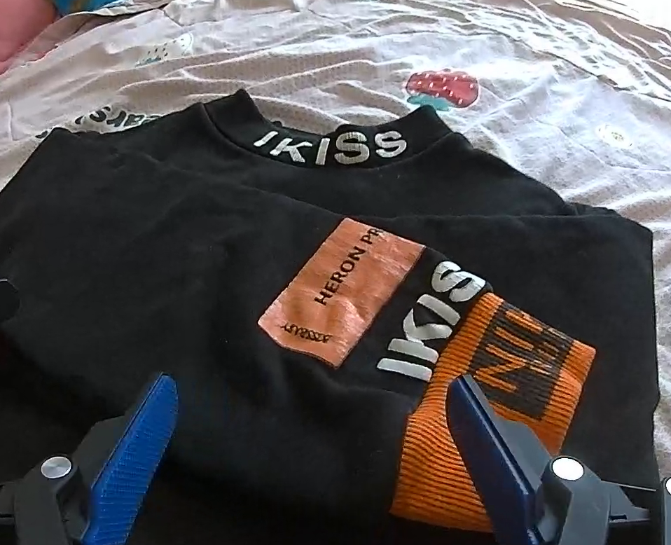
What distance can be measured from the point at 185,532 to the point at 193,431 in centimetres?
3.4

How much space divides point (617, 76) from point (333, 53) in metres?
0.287

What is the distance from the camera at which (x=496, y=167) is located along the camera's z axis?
22.4cm

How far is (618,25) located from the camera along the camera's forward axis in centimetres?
41.8

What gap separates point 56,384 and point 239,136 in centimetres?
18.0

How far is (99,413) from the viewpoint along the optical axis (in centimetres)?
13.0

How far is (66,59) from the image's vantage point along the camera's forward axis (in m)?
0.398

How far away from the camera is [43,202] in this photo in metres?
0.206

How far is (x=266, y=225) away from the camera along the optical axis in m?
0.196

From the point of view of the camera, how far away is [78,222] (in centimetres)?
19.4

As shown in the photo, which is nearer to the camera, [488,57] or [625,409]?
[625,409]

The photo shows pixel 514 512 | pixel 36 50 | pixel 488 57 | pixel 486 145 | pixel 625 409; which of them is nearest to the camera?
pixel 514 512

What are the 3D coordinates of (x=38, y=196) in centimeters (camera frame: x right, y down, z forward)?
(-17.8, -4.6, 21.2)

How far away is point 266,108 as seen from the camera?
0.288 metres

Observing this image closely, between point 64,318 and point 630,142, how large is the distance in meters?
0.378

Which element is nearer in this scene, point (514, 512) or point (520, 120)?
point (514, 512)

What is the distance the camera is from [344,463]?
4.55 inches

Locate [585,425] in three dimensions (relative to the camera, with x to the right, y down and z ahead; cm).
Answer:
(9.2, 5.6, 13.1)

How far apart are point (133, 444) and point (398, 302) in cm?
11.3

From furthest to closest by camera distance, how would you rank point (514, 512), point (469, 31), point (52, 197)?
point (469, 31)
point (52, 197)
point (514, 512)

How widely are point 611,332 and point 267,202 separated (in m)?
0.170

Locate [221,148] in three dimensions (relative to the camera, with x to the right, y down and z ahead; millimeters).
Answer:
(-69, -76, 248)

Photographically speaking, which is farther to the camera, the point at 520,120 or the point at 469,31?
the point at 469,31
